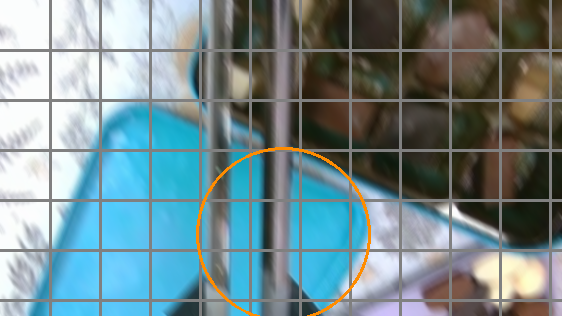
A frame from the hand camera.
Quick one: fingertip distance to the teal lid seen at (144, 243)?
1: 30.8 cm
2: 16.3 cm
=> 2
